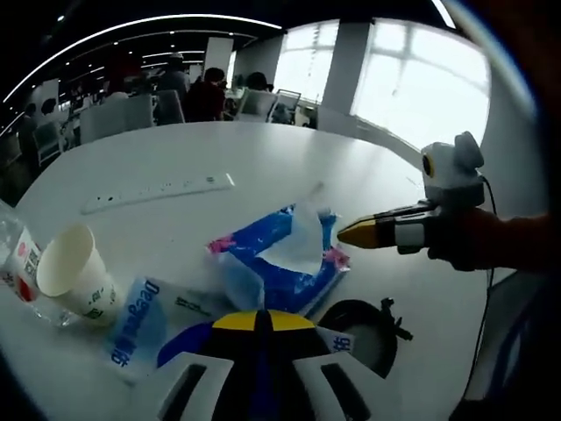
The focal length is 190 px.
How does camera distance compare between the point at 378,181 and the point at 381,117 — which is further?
the point at 381,117

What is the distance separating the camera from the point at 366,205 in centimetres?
35.3

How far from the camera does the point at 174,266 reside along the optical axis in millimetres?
195

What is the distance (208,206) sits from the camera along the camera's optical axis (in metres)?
0.281

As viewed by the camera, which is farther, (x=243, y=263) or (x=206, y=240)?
(x=206, y=240)

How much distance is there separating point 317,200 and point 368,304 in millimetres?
206

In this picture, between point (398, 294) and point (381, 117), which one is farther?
point (381, 117)

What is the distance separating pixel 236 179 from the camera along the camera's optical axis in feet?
1.148

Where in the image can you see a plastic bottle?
(17, 259)

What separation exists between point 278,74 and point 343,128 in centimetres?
346.4

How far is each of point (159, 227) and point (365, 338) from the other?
0.301 metres

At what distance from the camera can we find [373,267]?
23.4 cm

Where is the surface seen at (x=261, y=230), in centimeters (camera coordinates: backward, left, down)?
(-15.5, 0.9, 0.7)

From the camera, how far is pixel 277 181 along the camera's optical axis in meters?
0.365

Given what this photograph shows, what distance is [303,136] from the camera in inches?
26.04

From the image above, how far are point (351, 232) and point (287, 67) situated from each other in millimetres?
4573

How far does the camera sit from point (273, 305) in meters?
0.120

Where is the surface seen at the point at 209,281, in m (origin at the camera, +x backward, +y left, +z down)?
(-0.188, 0.070, 0.066)
